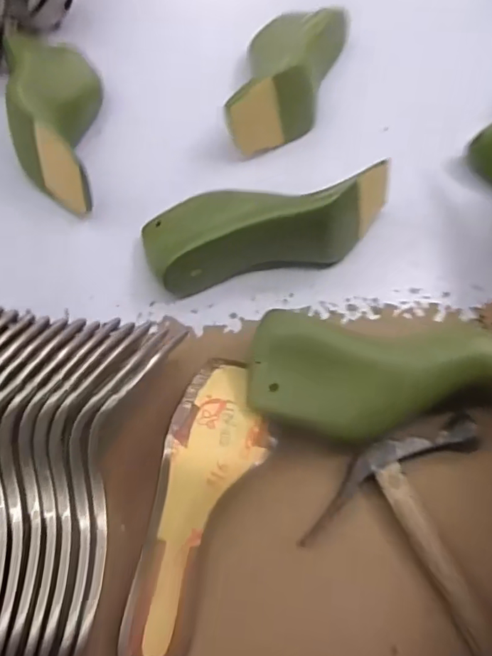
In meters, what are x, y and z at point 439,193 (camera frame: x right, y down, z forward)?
(0.198, -0.137, 0.538)

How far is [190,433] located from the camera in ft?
1.195

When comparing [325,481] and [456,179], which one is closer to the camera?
[325,481]

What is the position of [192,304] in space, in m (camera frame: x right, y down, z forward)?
(-0.047, -0.020, 0.461)

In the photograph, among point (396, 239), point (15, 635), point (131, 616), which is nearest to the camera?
point (15, 635)

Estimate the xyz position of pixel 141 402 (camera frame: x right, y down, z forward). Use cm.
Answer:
(-8.0, 5.7, 40.4)

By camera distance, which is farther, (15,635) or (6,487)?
(6,487)

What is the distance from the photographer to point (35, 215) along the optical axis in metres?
0.541

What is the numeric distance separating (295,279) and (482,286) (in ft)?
0.579

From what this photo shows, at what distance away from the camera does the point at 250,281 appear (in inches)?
18.75

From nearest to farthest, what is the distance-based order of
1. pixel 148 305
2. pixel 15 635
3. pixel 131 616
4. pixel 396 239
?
pixel 15 635, pixel 131 616, pixel 148 305, pixel 396 239

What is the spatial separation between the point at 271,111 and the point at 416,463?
1.149ft

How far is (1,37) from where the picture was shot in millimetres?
542

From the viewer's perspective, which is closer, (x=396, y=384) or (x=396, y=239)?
(x=396, y=384)

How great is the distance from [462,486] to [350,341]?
0.466 feet

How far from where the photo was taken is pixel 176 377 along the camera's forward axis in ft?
1.378

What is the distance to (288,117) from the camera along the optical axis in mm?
537

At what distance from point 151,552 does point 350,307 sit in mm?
259

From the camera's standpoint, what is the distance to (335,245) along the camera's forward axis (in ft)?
1.542

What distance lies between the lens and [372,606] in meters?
0.359

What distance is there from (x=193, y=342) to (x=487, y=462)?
0.824 feet

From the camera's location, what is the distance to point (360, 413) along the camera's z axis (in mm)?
373

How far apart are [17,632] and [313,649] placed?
0.617ft
